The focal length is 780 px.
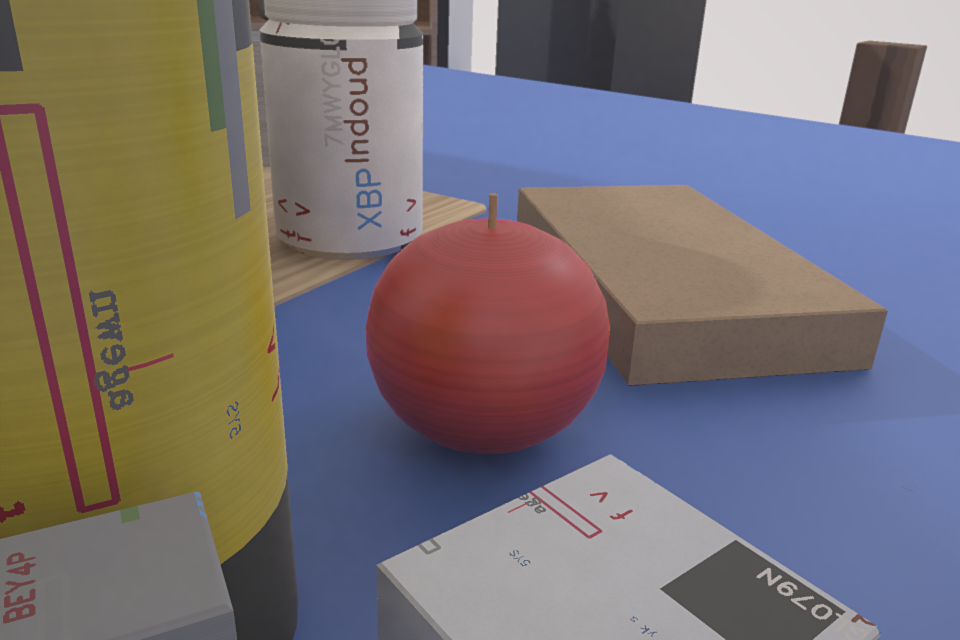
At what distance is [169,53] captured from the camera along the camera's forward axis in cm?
10.9

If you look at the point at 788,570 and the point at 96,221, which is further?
the point at 788,570

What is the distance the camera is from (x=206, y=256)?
12.4cm

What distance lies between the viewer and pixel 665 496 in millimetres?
187

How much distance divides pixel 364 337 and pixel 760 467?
160 mm

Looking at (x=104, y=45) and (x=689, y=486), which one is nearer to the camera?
(x=104, y=45)

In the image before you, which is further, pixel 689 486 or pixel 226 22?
pixel 689 486

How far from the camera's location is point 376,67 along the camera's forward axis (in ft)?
1.172

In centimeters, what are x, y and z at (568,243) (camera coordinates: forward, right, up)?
(35.7, 4.0, 3.5)

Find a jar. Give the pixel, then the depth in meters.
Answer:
(344,124), 0.363 meters

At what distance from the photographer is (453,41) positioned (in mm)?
5586

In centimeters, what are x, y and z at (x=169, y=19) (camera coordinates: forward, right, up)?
(10.8, -4.3, 4.1)

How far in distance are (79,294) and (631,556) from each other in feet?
0.391

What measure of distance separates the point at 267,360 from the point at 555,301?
92mm

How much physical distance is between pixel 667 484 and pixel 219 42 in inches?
7.06

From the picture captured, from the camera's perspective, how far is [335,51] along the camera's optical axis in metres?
0.349

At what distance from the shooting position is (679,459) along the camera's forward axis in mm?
250

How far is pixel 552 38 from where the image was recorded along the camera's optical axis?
2.581m
